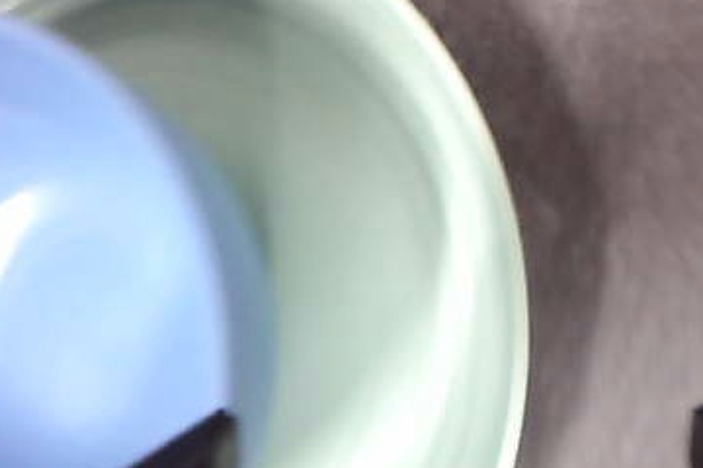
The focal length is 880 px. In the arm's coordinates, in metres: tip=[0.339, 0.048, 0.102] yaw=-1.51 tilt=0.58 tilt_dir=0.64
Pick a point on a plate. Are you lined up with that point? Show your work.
Plate: pixel (225, 4)
Spot straight below the gripper: (577, 395)
Gap right in the picture ≈ -0.087 m
Gap up in the picture ≈ 0.094 m
Picture right, in the arm's axes = (cos(yaw), sin(yaw)) = (cos(-1.51), sin(-1.51)) = (0.061, -0.998)
Picture up, in the arm's axes = (-sin(yaw), cos(yaw)) = (0.998, 0.061)
Move = gap right × picture right + gap up × picture up = -0.087 × (0.061, -0.998) + 0.094 × (0.998, 0.061) = (0.089, 0.093) m
Target = tip + move = (0.339, 0.048) + (0.089, 0.093) = (0.428, 0.141) m
Length of the move = √(0.089² + 0.093²) = 0.129 m
Lined up (within 0.02 m)? 0.129 ≥ 0.02, so no
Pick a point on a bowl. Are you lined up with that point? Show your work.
Bowl: pixel (47, 297)
Spot straight below the gripper: (577, 395)
Gap right in the picture ≈ -0.133 m
Gap up in the picture ≈ 0.020 m
Picture right, in the arm's axes = (cos(yaw), sin(yaw)) = (cos(-1.51), sin(-1.51)) = (0.061, -0.998)
Picture up, in the arm's axes = (-sin(yaw), cos(yaw)) = (0.998, 0.061)
Move = gap right × picture right + gap up × picture up = -0.133 × (0.061, -0.998) + 0.020 × (0.998, 0.061) = (0.012, 0.134) m
Target = tip + move = (0.339, 0.048) + (0.012, 0.134) = (0.351, 0.182) m
Length of the move = √(0.012² + 0.134²) = 0.135 m
Lined up (within 0.02 m)? 0.135 ≥ 0.02, so no
